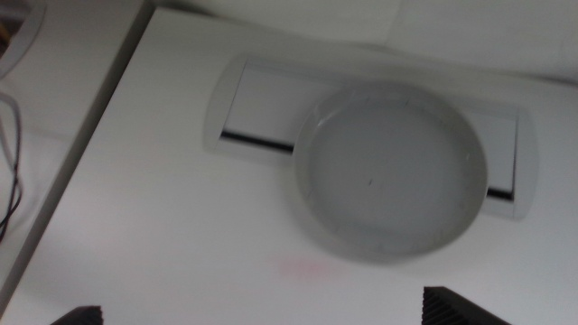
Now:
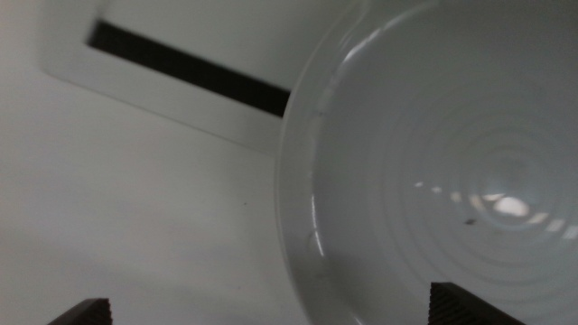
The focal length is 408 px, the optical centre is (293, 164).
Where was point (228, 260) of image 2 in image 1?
[300, 193]
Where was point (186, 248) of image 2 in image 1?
[282, 190]
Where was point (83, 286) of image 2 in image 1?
[240, 209]
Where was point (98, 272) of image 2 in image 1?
[247, 203]
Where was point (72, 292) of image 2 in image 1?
[236, 211]
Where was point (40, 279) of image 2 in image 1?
[223, 208]
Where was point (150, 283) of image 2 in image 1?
[268, 206]
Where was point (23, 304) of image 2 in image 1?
[216, 219]
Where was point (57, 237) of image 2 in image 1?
[229, 191]
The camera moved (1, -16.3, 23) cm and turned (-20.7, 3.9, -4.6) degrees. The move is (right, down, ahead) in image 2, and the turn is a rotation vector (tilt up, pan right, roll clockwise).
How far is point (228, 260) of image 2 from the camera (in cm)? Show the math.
Same point in image 1: (300, 193)
Lens distortion: small
Corrected for the turn = (300, 193) rotated by (20.7, -3.9, 4.6) degrees = (275, 41)
Shift in y = 41 - 260 = -219 px
Pixels from centre = 41 - 164 = -123 px
Depth = (focal length * move down - pixels from centre * move ahead) / shift = (408 * (-16.3) - (-123) * 23) / (-219) = (-6650.4 - (-2829)) / (-219) = -3821.4 / (-219) = 17.4 cm
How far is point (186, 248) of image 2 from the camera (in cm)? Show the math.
Same point in image 1: (282, 190)
Lens distortion: small
Corrected for the turn = (282, 190) rotated by (20.7, -3.9, 4.6) degrees = (257, 37)
Shift in y = 37 - 248 = -211 px
Pixels from centre = 37 - 164 = -127 px
Depth = (focal length * move down - pixels from centre * move ahead) / shift = (408 * (-16.3) - (-127) * 23) / (-211) = (-6650.4 - (-2921)) / (-211) = -3729.4 / (-211) = 17.7 cm
